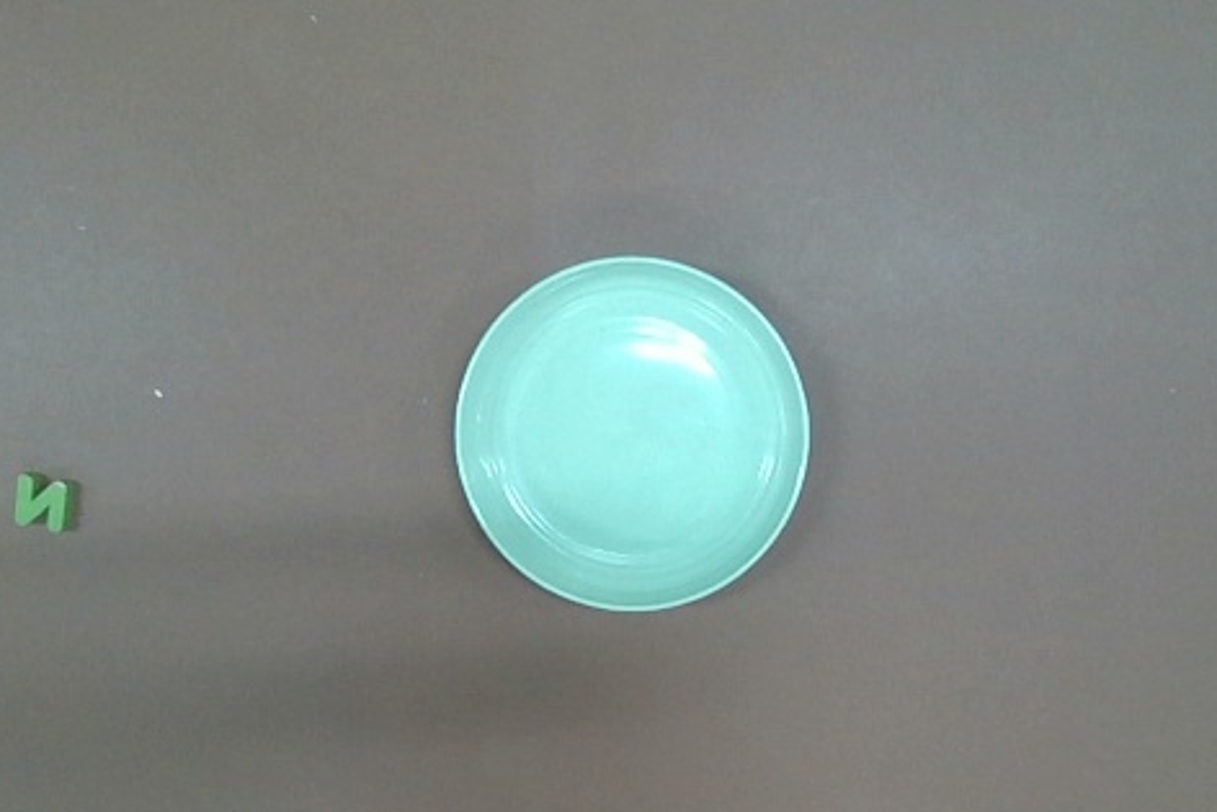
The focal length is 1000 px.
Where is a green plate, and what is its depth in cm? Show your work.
Position in the image: (632, 411)
Endpoints: (457, 434), (808, 434)
Size in pixels = 808 - 457 = 351 px
Actual size ≈ 19.7 cm
Distance from the camera = focal length · actual size / size in pixels = 1000 · 19.7 / 351 = 56.1 cm
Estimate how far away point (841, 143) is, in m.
0.553
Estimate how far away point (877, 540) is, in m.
0.591
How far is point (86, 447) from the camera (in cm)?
59.3
